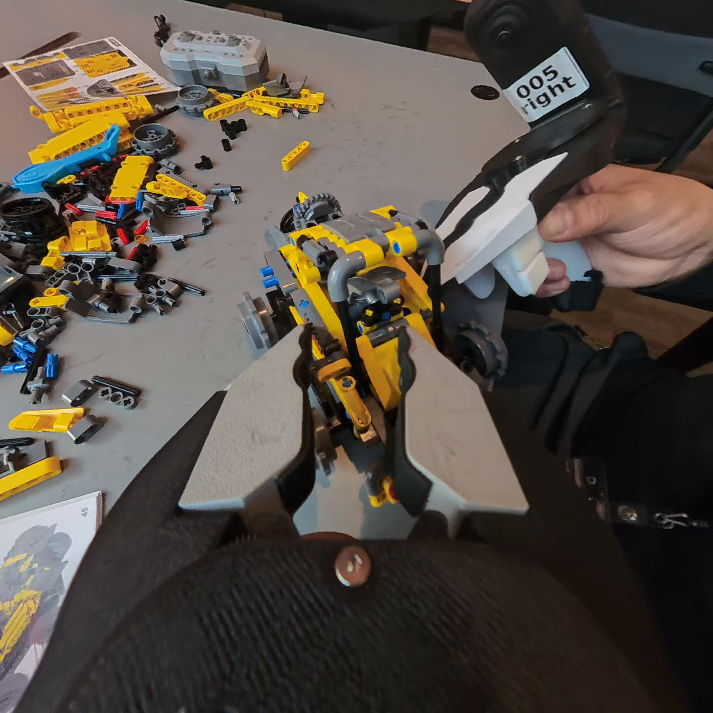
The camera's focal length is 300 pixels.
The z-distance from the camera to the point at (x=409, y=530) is 15.9 centimeters.
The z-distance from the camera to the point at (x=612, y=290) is 109.7 centimeters.
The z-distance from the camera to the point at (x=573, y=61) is 16.7 centimeters.
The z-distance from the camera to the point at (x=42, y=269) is 21.4 centimeters.
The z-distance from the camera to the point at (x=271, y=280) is 16.7 centimeters.
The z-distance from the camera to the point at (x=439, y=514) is 6.0 centimeters.
